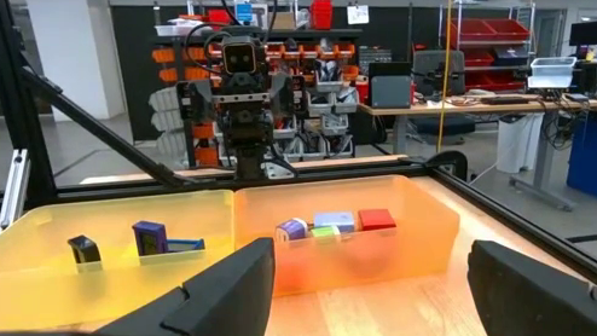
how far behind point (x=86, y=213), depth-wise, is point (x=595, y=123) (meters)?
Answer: 2.14 m
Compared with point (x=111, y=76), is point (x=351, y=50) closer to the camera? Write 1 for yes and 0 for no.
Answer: 1
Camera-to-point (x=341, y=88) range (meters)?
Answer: 2.31 m
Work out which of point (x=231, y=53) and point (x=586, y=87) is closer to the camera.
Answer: point (x=231, y=53)
